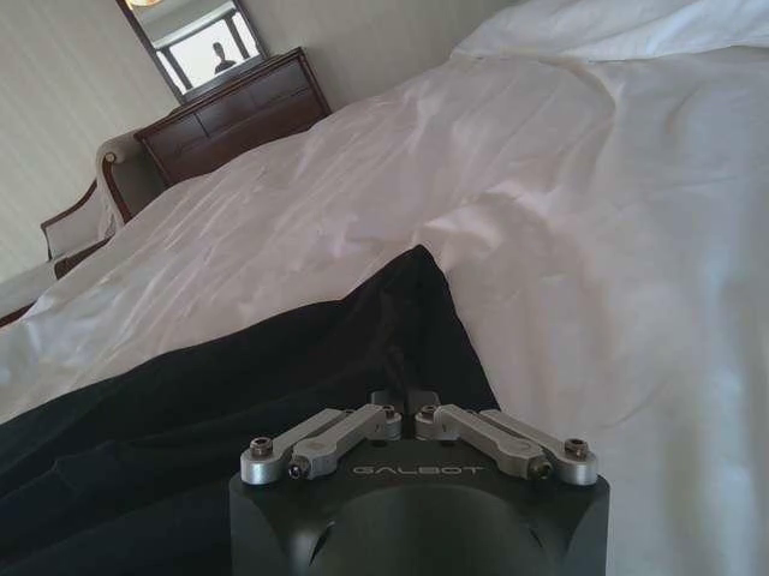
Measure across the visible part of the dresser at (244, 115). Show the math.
Actual span ≈ 112.4 cm
Edges: (154, 161), (315, 80)
Span in the image = √((315 - 154)² + (161 - 80)²) = 180 px
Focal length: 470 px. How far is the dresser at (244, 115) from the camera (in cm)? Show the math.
Depth = focal length × actual span / span in the image = 470 × 112.4 / 180 = 293.5 cm
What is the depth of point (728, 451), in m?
0.19
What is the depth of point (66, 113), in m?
3.17
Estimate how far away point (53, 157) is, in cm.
328.3
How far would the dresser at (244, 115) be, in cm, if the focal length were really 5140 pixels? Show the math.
Depth = focal length × actual span / span in the image = 5140 × 112.4 / 180 = 3209.6 cm
